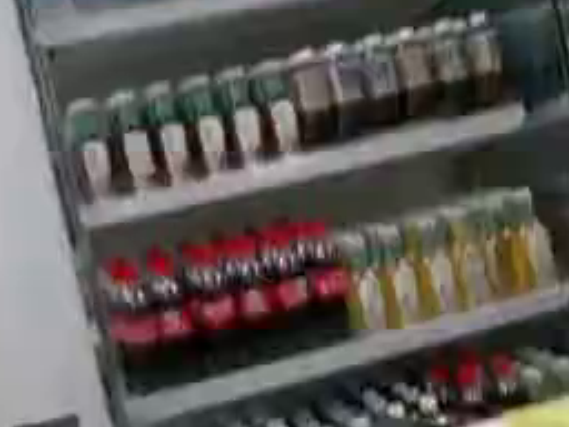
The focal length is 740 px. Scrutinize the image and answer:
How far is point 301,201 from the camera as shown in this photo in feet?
5.755

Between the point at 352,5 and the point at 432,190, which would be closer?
the point at 352,5

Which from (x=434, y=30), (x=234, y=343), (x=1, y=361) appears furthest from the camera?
(x=1, y=361)

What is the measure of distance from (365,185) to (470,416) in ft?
1.992

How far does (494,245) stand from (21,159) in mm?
1111

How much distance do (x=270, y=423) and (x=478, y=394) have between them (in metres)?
0.396

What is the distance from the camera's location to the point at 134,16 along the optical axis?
4.337 ft

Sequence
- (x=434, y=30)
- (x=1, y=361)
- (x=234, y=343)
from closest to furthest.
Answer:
(x=234, y=343), (x=434, y=30), (x=1, y=361)

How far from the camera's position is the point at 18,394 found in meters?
1.730

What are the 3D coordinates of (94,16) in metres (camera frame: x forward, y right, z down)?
(1.304, -0.344, -0.354)

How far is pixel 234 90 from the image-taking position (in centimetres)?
140.0

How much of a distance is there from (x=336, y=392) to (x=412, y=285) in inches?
12.30

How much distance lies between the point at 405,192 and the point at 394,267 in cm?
43.9

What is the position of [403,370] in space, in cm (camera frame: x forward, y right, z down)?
(160.0, 24.8, 33.6)

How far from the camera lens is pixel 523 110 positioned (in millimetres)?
1535

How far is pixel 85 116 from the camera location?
1312 millimetres

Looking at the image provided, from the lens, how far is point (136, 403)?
1.284 metres

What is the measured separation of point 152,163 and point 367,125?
437 mm

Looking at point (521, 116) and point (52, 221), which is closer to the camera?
point (521, 116)

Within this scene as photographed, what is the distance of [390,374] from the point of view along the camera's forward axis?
5.241 ft

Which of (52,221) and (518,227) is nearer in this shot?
(518,227)

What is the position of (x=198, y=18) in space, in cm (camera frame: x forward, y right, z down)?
(136.1, -16.2, -35.7)

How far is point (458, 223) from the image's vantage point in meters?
1.473
